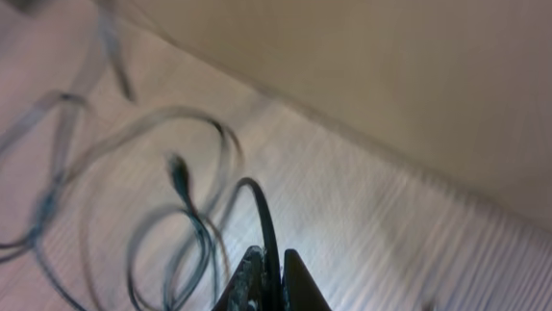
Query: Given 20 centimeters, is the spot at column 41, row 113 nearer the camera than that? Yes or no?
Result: no
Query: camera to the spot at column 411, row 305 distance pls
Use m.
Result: Roughly 0.245 meters from the viewpoint.
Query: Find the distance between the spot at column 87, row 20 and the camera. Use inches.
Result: It's 16.4 inches away.
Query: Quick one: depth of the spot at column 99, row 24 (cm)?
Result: 40.9 centimeters, roughly.
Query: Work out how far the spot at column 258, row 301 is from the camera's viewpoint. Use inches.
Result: That's 2.5 inches.
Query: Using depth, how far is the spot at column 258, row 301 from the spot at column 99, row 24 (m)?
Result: The distance is about 0.462 meters.
